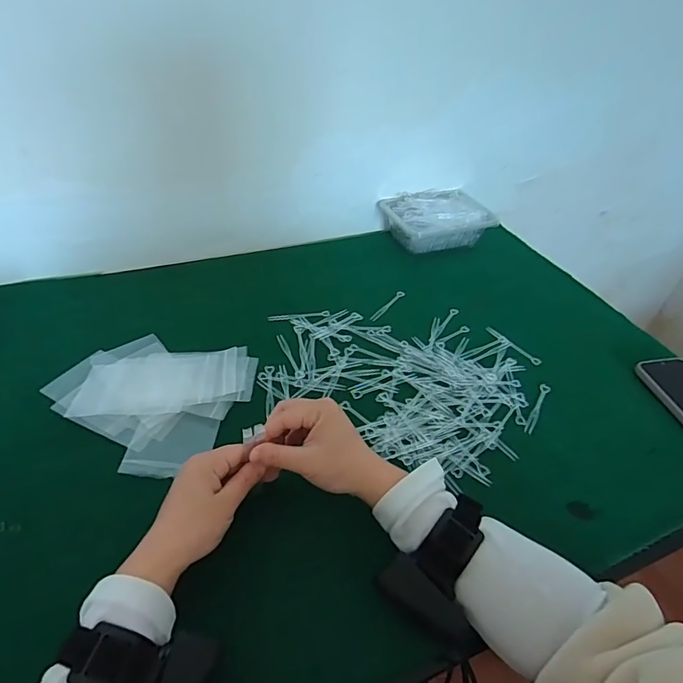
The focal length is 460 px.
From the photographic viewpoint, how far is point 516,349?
0.609 m

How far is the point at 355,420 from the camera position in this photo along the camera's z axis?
1.663 ft

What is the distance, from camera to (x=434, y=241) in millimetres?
746

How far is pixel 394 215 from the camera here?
756 mm

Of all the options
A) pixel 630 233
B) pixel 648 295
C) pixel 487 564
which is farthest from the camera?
pixel 648 295

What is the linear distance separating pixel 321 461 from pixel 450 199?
573 mm

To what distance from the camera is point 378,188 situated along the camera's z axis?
0.799 m

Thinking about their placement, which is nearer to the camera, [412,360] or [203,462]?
[203,462]

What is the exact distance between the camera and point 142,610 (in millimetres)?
316

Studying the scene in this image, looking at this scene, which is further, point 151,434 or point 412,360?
point 412,360

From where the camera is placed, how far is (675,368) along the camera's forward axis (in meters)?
0.573

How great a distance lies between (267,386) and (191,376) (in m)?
0.087

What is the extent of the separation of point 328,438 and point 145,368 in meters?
0.262

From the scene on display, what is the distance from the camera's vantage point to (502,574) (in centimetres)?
35.2

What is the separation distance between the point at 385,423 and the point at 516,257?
453 mm

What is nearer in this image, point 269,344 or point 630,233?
point 269,344

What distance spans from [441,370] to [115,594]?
40.3cm

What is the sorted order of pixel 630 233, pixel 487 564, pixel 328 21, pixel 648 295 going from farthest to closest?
pixel 648 295
pixel 630 233
pixel 328 21
pixel 487 564

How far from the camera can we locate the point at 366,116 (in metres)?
0.810

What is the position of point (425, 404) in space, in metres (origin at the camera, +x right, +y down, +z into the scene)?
(0.098, 0.074, 0.531)

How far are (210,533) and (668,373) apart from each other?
55.7cm

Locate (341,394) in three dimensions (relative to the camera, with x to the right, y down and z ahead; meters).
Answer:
(0.000, 0.062, 0.537)

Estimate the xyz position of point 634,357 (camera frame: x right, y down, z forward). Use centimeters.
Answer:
(38.4, 2.2, 59.7)
